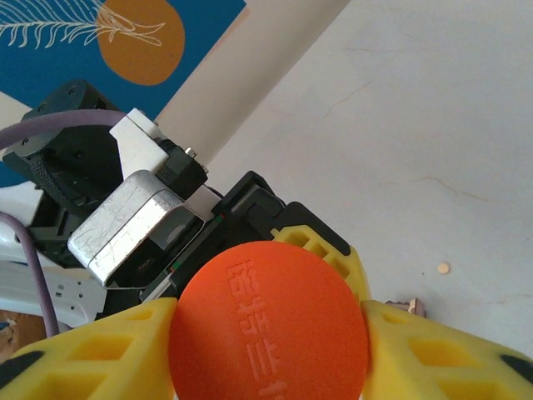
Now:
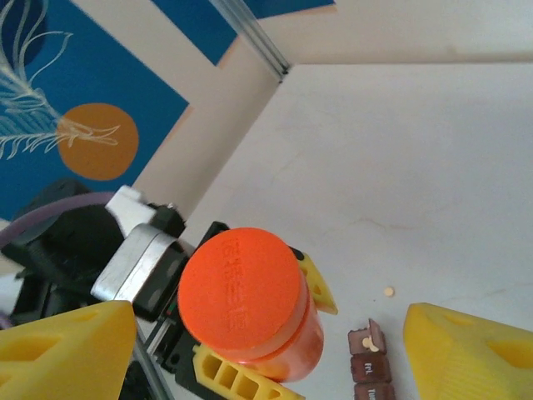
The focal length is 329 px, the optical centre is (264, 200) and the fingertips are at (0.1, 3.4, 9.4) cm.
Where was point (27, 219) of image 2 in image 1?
[26, 127]
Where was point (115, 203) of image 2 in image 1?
[120, 130]
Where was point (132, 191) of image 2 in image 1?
[145, 118]
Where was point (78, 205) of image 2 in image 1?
[80, 123]
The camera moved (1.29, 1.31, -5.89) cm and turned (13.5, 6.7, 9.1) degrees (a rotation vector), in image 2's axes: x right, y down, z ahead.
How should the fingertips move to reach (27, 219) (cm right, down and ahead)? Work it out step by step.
Same point in image 1: (26, 127)
Lens distortion: small
With the camera's turn undone = (26, 127) rotated by (-13.5, -6.7, -9.1) degrees = (-38, 247)
Shift in x = -38 - 27 = -65 px
Pixels from centre = -38 - 264 = -302 px
Depth = (focal length × move right - pixels from centre × move ahead) / shift = (329 × 1.29 - (-302) × (-5.89)) / (-65) = (424.41 - 1778.78) / (-65) = -1354.37 / (-65) = 20.8 cm
Right of the camera ≈ -15.2 cm
Down from the camera ≈ 1.3 cm
From the fingertips = (right, down, depth) - fingertips = (-15.2, 1.3, 20.8) - (0.1, 3.4, 9.4) = (-15.3, -2.1, 11.4) cm
Between the fingers? no
